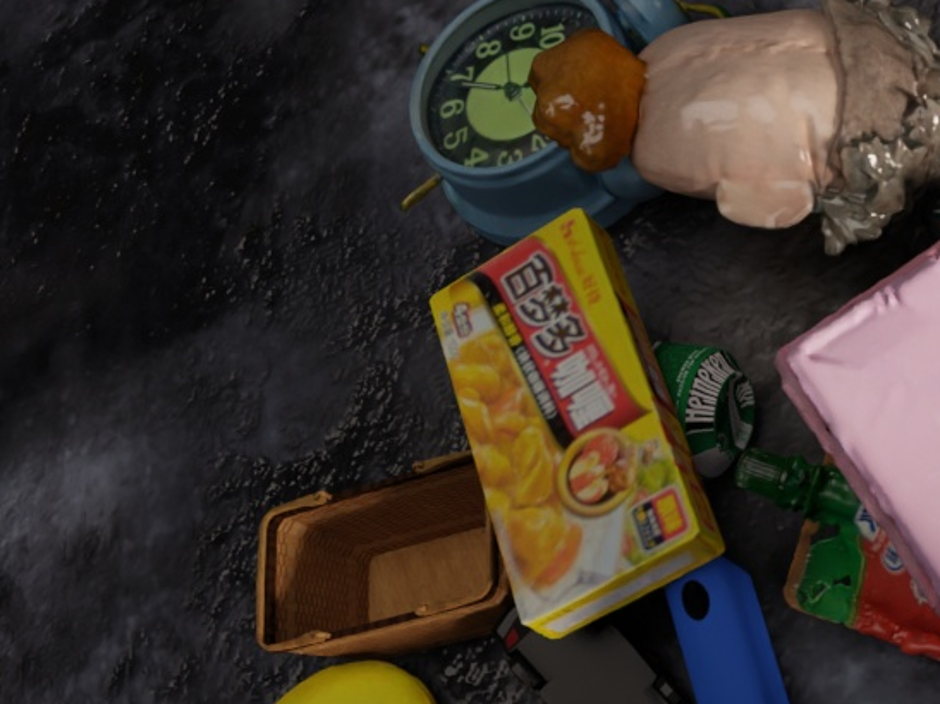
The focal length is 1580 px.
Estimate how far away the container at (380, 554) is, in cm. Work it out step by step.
Opposite edges: (255, 567), (503, 569)
Real size ≈ 10.2 cm
Size in pixels = √((503 - 255)² + (569 - 567)²) = 248 px
Distance = focal length × real size / size in pixels = 1580 × 10.2 / 248 = 65.0 cm
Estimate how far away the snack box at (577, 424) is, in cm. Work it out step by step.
Opposite edges: (501, 253), (631, 603)
Real size ≈ 14.0 cm
Size in pixels = √((631 - 501)² + (603 - 253)²) = 373 px
Distance = focal length × real size / size in pixels = 1580 × 14.0 / 373 = 59.3 cm
